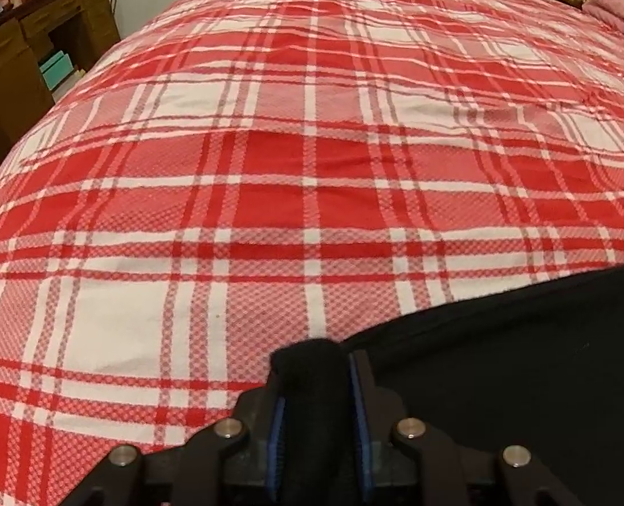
Question: how far is the spot at pixel (x=343, y=433) from the black pants seen at (x=586, y=374) in real life
Answer: Around 4.0 inches.

Question: what is distance between the spot at pixel (x=147, y=259) and the spot at pixel (x=212, y=52)
Answer: Looks like 8.3 inches.

Question: Determine whether the spot at pixel (x=212, y=52) is located at a distance greater than 4.7 inches from the camera. (Y/N)
Answer: Y.

Question: Where along the depth axis is the black pants seen at (x=586, y=374), counting from the camera?
Answer: I'd estimate 4.0 inches.

Question: For this image, is the spot at pixel (x=343, y=433) less than 2 inches away from the camera? (Y/N)
Answer: N.

Question: I'd like to know which is nearer the camera: the spot at pixel (x=236, y=140) or the spot at pixel (x=424, y=15).
Answer: The closer one is the spot at pixel (x=236, y=140).

Question: Depth of the spot at pixel (x=447, y=205) from the viewer?
Answer: It's roughly 6.2 inches from the lens.

